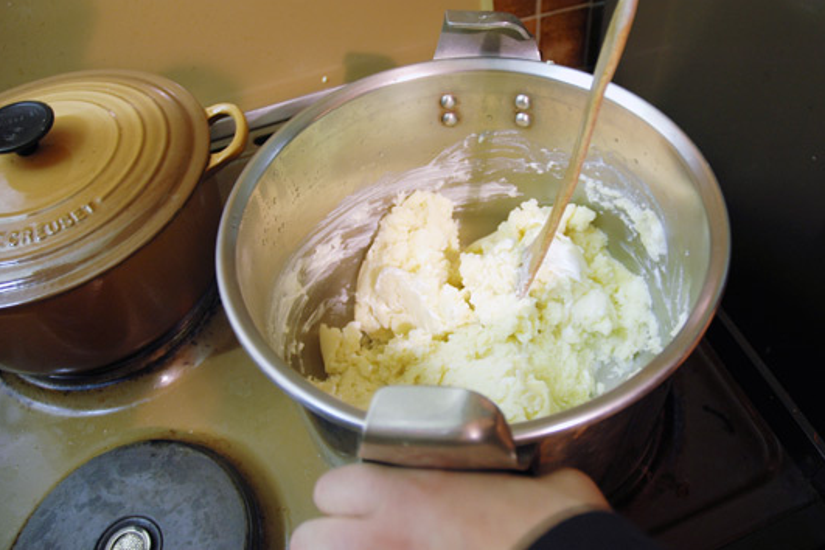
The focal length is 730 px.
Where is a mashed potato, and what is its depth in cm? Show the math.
Pixel: (487, 313)
Endpoints: (322, 325), (651, 313)
Size in pixels = sqrt((651 - 322)^2 + (325 - 313)^2) = 329 px
Actual size ≈ 19.6 cm
Distance from the camera = focal length * actual size / size in pixels = 730 * 19.6 / 329 = 43.5 cm
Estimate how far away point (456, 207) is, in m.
0.50
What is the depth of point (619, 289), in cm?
44.7
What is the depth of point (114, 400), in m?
0.43
